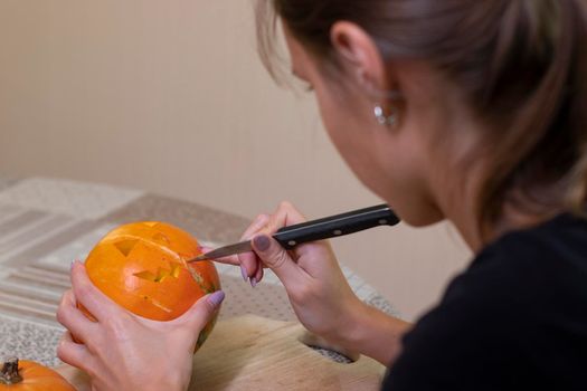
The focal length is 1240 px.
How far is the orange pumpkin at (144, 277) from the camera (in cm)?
101.1
